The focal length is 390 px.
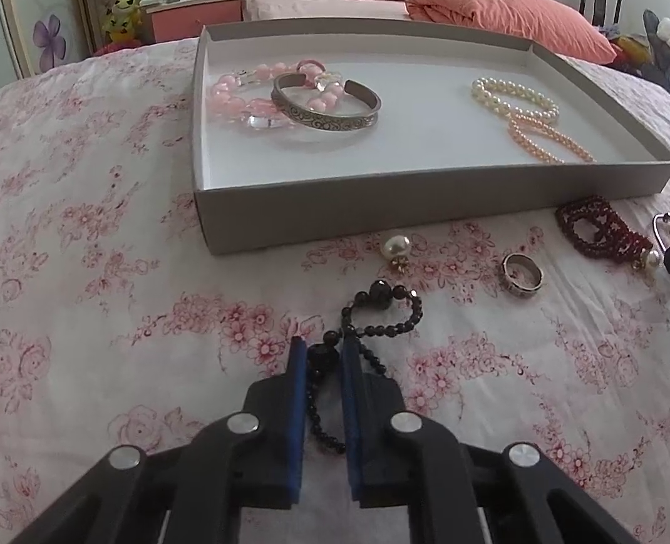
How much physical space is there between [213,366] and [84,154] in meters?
0.163

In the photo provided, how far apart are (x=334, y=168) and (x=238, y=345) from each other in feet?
0.342

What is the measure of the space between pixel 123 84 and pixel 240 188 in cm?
21.5

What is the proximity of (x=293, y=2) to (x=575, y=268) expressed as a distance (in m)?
1.611

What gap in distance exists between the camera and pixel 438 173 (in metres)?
0.143

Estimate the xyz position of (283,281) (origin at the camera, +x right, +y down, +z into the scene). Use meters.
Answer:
(-0.020, 0.004, 0.148)

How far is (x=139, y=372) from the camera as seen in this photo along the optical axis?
119 millimetres

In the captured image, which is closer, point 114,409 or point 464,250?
point 114,409

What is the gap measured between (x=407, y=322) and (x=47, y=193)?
0.653ft

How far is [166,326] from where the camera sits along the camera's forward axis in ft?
0.430

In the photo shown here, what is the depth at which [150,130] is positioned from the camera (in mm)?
204

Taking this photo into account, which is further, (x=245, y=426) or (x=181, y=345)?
(x=181, y=345)

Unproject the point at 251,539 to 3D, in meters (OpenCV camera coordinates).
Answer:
(-0.024, 0.079, 0.091)

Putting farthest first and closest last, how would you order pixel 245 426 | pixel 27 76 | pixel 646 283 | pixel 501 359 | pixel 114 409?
pixel 27 76 > pixel 646 283 > pixel 501 359 > pixel 114 409 > pixel 245 426

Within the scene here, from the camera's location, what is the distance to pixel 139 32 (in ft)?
4.774

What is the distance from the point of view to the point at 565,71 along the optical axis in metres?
0.283

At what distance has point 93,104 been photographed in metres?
0.226

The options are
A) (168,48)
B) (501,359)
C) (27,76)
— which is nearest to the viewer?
(501,359)

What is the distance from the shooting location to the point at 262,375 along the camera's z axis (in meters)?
0.124

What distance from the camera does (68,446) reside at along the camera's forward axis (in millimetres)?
98

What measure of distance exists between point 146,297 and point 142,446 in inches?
2.31

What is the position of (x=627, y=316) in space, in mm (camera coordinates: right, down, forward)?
(145, 24, 150)

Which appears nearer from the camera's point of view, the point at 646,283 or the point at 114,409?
the point at 114,409
